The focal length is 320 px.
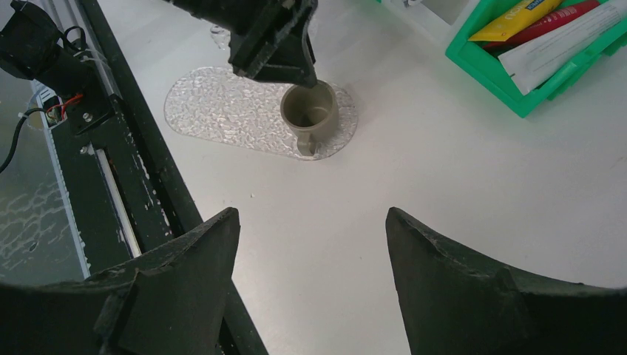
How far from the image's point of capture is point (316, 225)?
0.373 m

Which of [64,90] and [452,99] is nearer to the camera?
[452,99]

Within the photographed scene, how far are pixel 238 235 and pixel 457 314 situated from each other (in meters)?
0.100

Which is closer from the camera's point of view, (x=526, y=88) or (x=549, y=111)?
(x=526, y=88)

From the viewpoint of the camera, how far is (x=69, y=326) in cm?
4.9

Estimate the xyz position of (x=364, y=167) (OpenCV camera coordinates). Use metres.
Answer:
(0.058, -0.012, 0.385)

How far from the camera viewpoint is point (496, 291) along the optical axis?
0.060m

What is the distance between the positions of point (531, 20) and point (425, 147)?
176 mm

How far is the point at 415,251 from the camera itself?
0.106 meters

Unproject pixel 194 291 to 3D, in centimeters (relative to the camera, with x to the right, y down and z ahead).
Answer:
(-3.5, 3.3, 9.2)

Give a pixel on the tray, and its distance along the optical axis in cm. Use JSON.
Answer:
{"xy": [222, 111], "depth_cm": 45.6}

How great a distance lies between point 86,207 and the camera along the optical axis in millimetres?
441

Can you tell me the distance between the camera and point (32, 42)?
16.45 inches

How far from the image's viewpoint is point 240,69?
28.6cm

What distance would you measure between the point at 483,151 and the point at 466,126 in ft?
0.121

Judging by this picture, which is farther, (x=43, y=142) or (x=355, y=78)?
(x=43, y=142)

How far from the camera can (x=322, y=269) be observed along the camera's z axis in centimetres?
35.4

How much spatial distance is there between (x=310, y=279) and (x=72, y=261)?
32.2 centimetres
